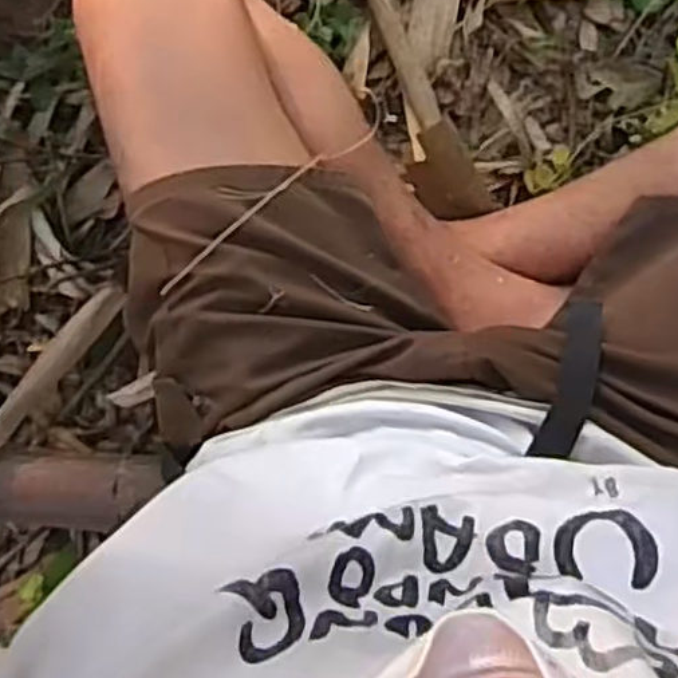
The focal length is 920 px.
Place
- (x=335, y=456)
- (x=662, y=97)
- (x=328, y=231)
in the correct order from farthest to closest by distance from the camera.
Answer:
(x=662, y=97)
(x=328, y=231)
(x=335, y=456)

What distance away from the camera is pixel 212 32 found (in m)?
0.62

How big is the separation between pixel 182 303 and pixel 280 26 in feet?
0.69

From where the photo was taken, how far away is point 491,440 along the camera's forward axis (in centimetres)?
54.8

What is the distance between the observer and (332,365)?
1.938 ft

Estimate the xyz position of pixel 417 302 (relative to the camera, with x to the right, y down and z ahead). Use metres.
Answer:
(0.057, -0.027, 0.664)

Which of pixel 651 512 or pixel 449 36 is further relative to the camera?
pixel 449 36

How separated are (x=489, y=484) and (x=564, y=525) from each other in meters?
0.06

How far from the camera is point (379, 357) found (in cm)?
58.1

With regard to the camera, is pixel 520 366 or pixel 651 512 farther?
pixel 520 366

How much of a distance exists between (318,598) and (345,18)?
1.841ft

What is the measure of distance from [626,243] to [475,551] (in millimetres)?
341

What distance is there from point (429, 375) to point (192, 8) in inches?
11.70

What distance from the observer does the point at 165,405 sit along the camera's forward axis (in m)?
0.65

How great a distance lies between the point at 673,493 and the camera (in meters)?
0.42

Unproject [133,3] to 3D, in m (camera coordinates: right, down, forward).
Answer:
(-0.138, -0.226, 0.615)

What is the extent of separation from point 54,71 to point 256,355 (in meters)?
0.36

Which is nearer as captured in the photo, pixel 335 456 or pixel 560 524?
pixel 560 524

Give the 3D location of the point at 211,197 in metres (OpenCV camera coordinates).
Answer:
(-0.084, -0.093, 0.607)

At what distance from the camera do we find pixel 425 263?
68.5cm

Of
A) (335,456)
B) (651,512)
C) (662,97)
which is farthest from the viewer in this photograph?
(662,97)

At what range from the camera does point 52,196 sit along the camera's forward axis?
0.82 metres

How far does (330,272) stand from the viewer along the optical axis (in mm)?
630
